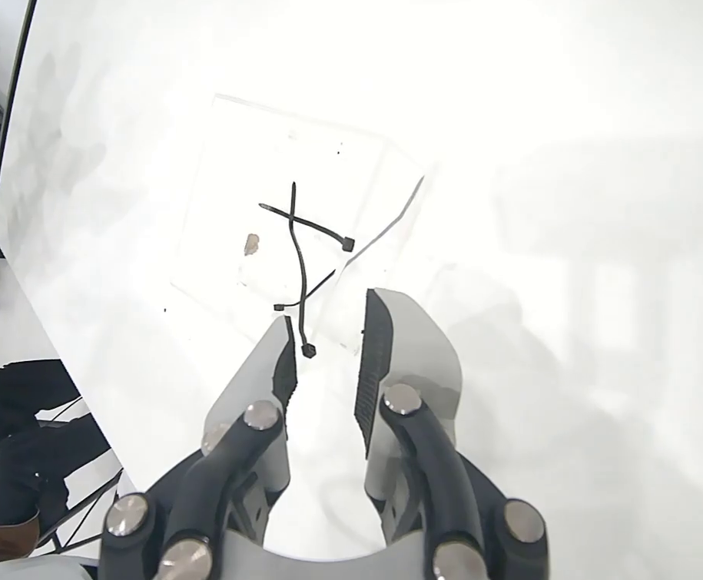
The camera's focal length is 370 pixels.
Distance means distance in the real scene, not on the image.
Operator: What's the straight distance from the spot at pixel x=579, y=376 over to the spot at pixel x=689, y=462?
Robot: ~4 centimeters
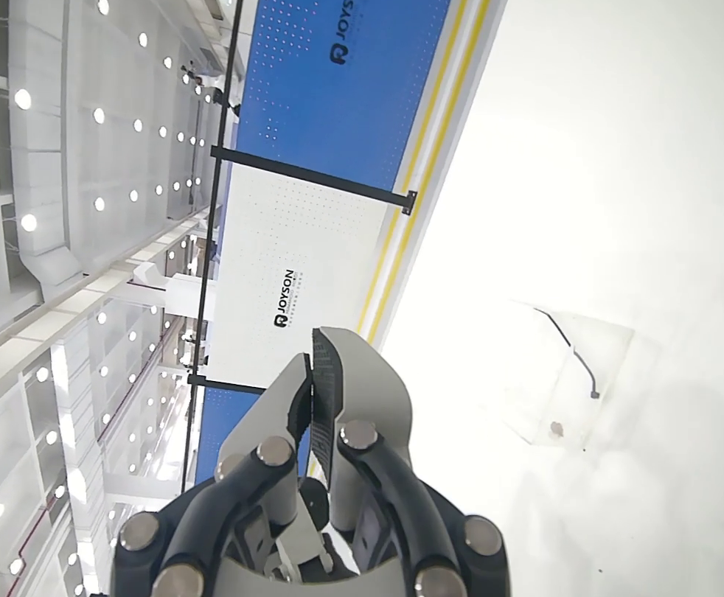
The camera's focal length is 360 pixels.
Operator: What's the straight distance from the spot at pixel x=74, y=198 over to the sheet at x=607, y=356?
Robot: ~630 centimeters
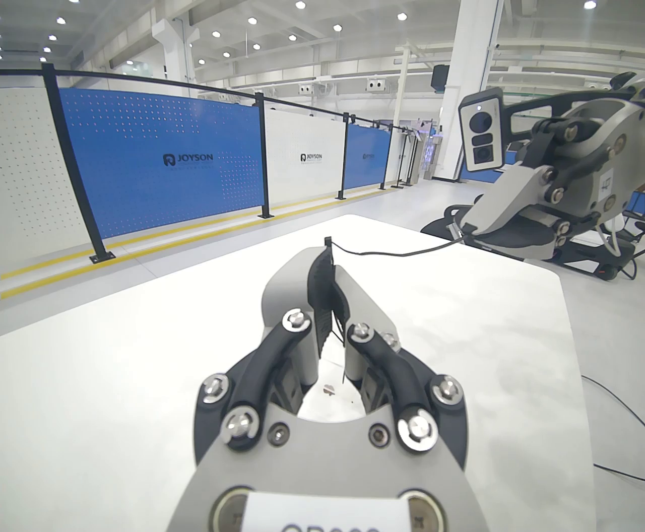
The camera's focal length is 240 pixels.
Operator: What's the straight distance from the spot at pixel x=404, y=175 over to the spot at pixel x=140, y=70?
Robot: ~684 centimeters
